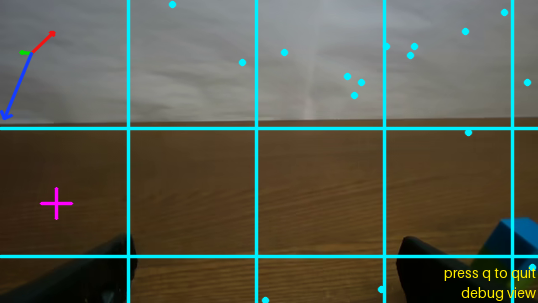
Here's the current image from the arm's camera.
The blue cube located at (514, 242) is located 188 millimeters from the end effector's fingertips.
